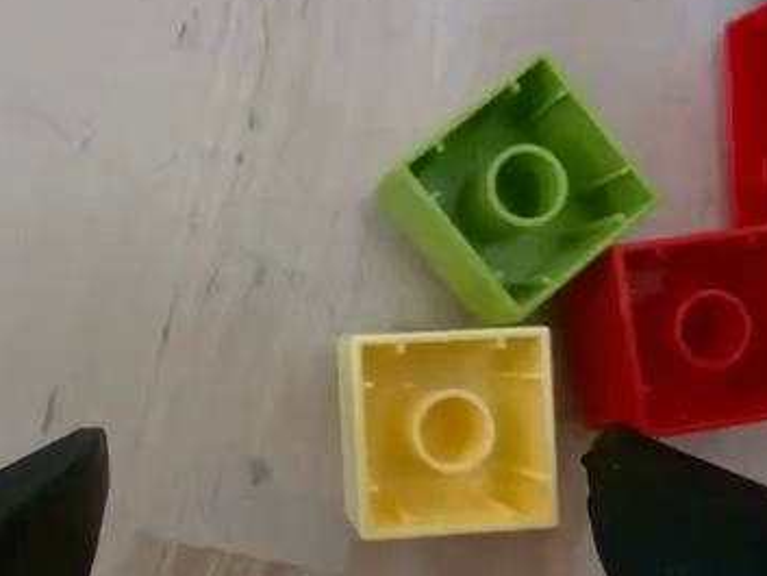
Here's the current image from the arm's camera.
Please tell me the depth of the green block at (518, 194) as seen from the camera. I need it in centimetres. A rough figure will do.

12

Determine the physical width of the green block at (518, 194). I need it in centimetres. A rough figure will do.

3

Distance between the yellow block at (444, 390) and the green block at (518, 194) please
I need it in centimetres. A rough figure will do.

4

